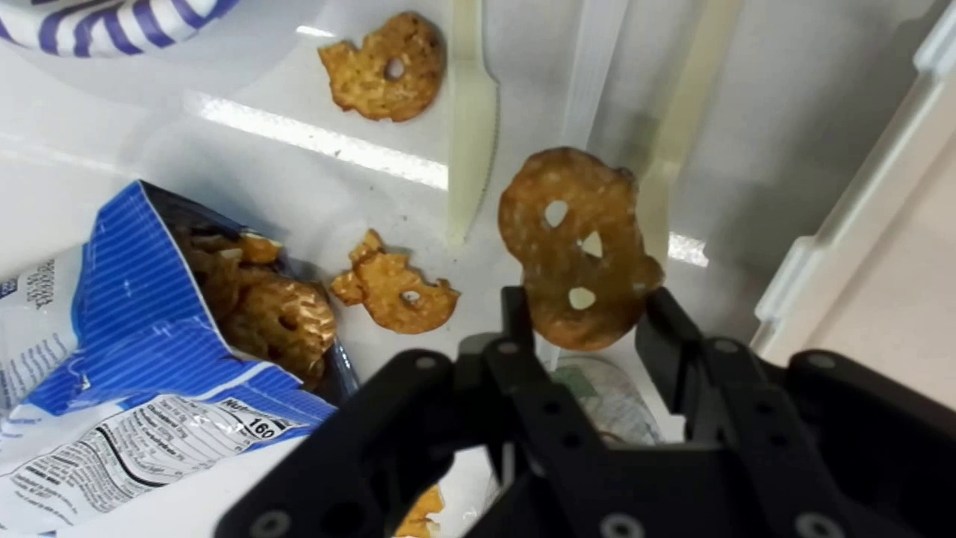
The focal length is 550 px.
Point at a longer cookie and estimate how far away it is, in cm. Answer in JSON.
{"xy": [579, 252], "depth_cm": 15.8}
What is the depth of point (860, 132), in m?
0.186
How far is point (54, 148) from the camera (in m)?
0.211
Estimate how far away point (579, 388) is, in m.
0.201
